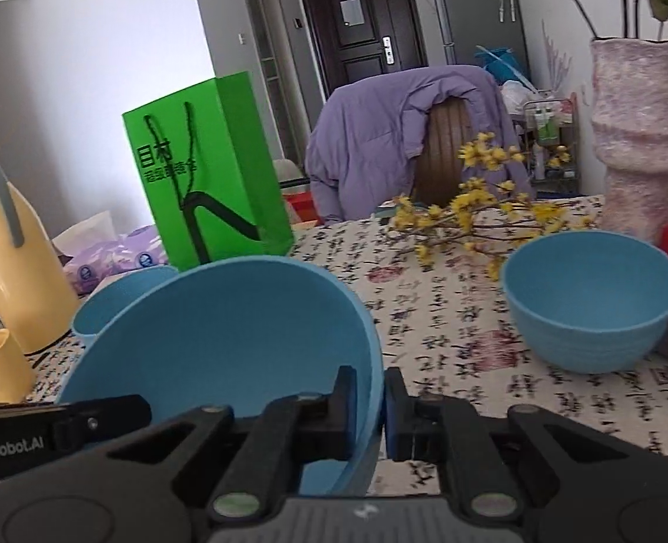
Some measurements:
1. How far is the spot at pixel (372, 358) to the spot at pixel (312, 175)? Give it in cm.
116.0
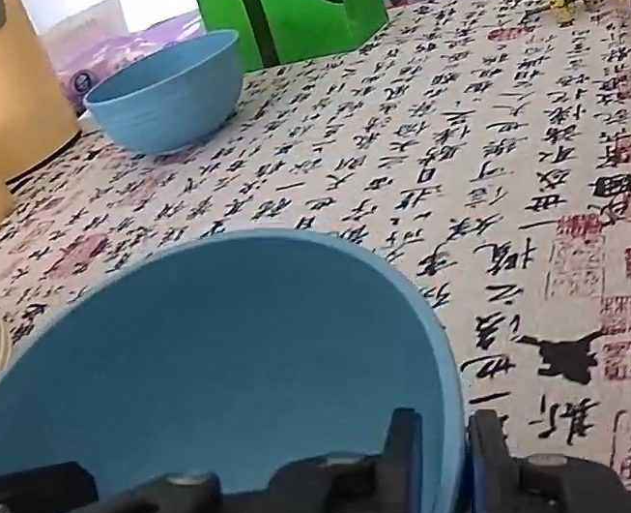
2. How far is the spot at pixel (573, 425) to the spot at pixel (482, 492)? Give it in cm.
15.1
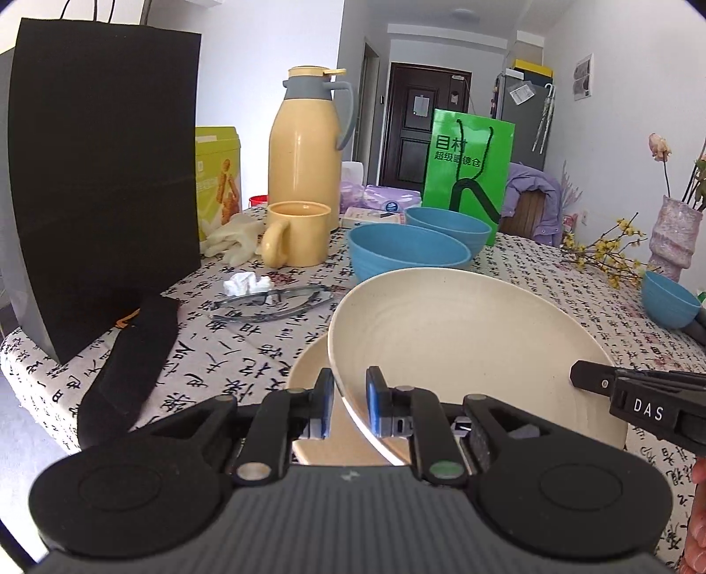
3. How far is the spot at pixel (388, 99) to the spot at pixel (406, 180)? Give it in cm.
130.5
